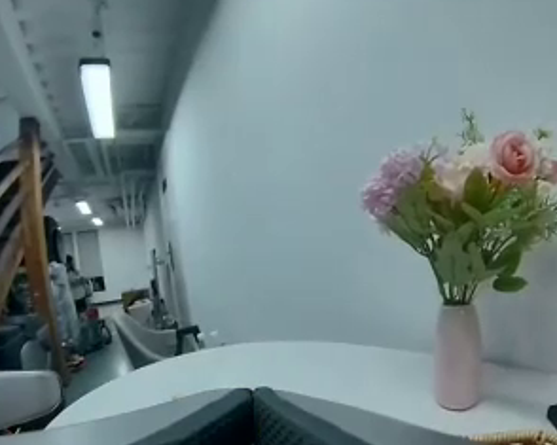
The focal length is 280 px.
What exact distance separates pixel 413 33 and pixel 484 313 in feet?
1.580

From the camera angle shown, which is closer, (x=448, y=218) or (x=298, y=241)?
(x=448, y=218)

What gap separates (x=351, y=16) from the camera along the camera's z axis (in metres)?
0.568

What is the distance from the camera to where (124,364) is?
2509 millimetres

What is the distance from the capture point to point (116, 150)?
340.5 cm

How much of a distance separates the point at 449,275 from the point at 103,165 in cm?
437.0

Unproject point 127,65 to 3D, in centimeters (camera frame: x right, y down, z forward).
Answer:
(-128.3, -140.8, 218.2)

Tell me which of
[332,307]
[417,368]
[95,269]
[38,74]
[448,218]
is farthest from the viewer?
[95,269]

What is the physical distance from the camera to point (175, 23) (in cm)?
187.3

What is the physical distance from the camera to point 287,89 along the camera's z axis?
822mm

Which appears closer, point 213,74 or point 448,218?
point 448,218

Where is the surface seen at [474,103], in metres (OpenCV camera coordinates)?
(0.296, -0.184, 0.383)

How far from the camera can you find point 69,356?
227.3 cm

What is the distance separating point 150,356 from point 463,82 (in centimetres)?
108.2

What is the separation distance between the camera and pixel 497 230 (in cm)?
25.2

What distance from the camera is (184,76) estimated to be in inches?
76.42

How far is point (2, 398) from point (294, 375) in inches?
16.69

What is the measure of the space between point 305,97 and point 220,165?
2.411ft

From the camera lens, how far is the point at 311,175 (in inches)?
29.97

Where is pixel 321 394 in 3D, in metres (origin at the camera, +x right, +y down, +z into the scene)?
(0.065, 0.247, 0.370)

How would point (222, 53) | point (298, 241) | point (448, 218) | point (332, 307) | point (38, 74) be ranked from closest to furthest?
1. point (448, 218)
2. point (332, 307)
3. point (298, 241)
4. point (222, 53)
5. point (38, 74)

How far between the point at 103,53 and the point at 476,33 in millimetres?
2576

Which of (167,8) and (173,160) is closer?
(167,8)
